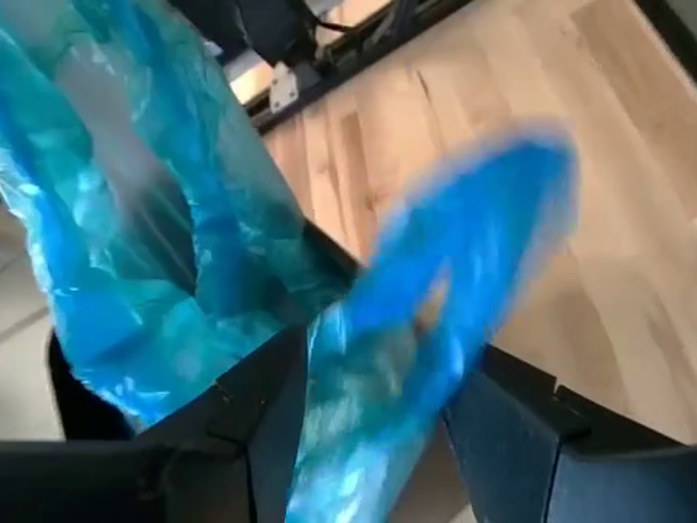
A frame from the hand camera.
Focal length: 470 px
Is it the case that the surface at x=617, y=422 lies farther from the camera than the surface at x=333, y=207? no
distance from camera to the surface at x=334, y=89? Estimated at 69.5 centimetres.
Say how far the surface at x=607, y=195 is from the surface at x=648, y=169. Roughly 3.7 centimetres.
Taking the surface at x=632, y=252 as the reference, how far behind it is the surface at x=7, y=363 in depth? It's 242.4 centimetres deeper.
